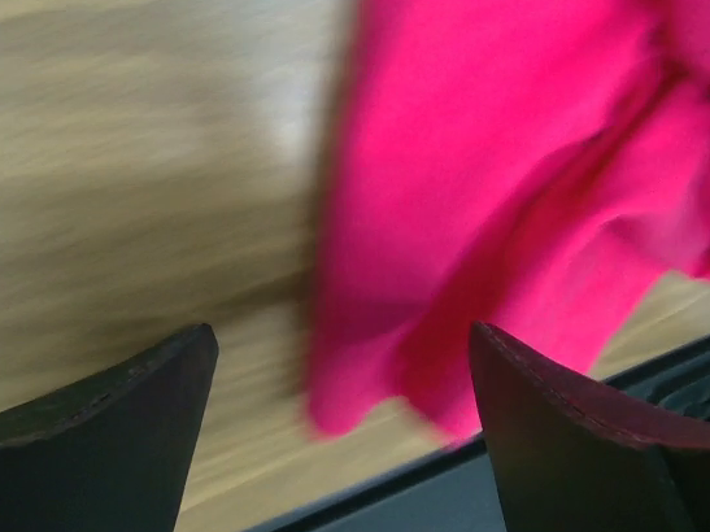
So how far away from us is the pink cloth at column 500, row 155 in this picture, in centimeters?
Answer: About 16.5 centimeters
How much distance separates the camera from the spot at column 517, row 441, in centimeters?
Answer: About 10.9 centimeters
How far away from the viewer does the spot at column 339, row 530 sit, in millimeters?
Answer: About 228 millimeters
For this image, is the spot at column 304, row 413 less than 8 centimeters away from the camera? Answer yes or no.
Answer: No
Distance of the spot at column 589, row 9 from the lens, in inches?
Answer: About 6.3 inches
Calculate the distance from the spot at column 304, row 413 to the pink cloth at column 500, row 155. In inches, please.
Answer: About 4.5 inches
